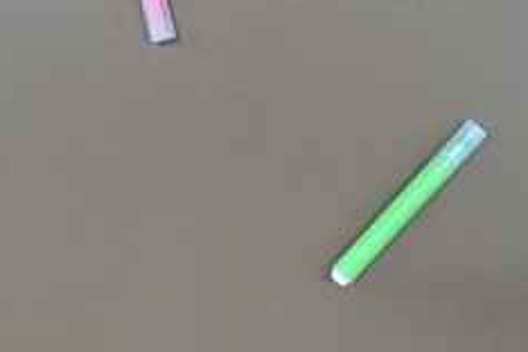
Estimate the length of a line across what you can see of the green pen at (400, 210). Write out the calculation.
True size ~ 13.3 cm
Edges: (334, 282), (479, 127)
Apparent size = sqrt((479 - 334)**2 + (282 - 127)**2) = 212 px
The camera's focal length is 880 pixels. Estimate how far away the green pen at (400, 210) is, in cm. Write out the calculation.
Depth = focal length * true size / apparent size = 880 * 13.3 / 212 = 55.2 cm
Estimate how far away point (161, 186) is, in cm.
56.7
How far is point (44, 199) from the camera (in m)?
0.573
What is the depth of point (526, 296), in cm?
57.0
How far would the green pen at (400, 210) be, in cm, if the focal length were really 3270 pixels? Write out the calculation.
Depth = focal length * true size / apparent size = 3270 * 13.3 / 212 = 205.1 cm
